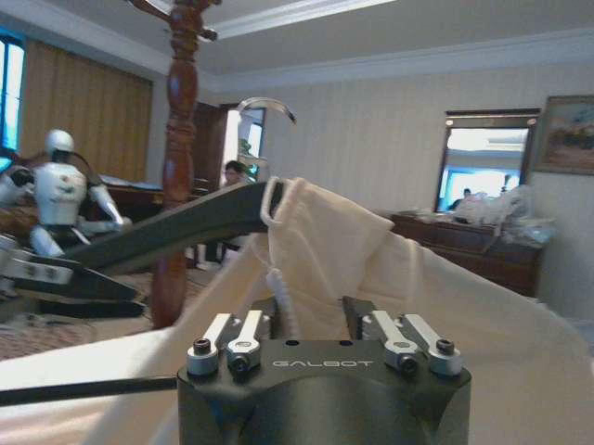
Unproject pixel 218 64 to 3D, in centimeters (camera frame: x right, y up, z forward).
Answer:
(-97.2, 210.8, 473.5)

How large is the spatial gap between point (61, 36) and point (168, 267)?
161.79 inches

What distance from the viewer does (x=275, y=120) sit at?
15.546 ft

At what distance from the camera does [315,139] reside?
4.352m

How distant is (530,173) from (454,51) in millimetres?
1345

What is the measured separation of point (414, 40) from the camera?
3332 mm

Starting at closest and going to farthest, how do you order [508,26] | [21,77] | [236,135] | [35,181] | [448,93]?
[35,181]
[508,26]
[448,93]
[21,77]
[236,135]

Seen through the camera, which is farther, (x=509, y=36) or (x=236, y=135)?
(x=236, y=135)

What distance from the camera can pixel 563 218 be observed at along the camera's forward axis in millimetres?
2890

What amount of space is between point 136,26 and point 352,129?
98.71 inches

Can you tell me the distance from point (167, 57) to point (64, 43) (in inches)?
43.77

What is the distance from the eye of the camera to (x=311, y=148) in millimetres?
4379

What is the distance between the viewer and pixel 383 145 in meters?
3.825

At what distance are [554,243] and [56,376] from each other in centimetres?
343.3

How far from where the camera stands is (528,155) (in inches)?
118.34

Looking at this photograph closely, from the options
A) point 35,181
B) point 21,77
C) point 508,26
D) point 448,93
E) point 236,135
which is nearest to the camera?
point 35,181

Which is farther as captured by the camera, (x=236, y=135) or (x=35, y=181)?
(x=236, y=135)

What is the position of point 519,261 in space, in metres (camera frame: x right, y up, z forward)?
(1.657, -0.270, 2.638)

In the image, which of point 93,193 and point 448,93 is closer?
point 93,193

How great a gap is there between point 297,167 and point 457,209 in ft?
6.693

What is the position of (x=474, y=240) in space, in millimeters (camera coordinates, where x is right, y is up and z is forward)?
(1418, -121, 2821)

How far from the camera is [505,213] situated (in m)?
2.695

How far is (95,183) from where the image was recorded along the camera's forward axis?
104.08 inches
